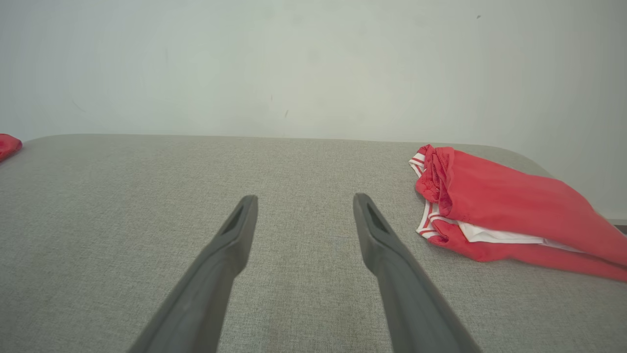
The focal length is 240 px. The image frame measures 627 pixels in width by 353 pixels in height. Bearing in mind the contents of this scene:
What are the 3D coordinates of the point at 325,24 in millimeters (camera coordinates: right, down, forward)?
(23, -337, 470)

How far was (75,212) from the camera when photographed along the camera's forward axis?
264 millimetres

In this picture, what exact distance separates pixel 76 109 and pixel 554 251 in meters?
0.995

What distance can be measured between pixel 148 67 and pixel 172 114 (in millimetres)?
113

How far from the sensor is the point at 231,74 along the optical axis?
53.7cm

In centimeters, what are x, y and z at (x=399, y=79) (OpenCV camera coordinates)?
(18.3, -24.8, 51.0)

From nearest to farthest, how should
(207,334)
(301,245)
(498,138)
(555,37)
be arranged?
1. (207,334)
2. (301,245)
3. (555,37)
4. (498,138)

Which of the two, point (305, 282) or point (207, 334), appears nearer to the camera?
point (207, 334)

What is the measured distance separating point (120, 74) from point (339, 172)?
608 mm

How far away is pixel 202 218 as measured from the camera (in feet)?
0.835

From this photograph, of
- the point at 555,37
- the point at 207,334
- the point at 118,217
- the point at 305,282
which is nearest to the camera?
the point at 207,334

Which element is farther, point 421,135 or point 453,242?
point 421,135

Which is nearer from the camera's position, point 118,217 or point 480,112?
point 118,217

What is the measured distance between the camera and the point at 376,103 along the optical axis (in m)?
0.542

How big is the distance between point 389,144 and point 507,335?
1.033 feet

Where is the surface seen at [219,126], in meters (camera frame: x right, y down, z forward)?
(-0.240, -0.175, 0.612)

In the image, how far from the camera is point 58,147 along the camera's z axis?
0.422 meters

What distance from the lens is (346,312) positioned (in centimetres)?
18.1

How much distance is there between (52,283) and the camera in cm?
19.9

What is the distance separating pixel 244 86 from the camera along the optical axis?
550 millimetres

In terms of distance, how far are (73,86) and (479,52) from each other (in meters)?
0.956

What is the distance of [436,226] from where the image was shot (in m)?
0.224

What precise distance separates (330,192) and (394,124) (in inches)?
14.18
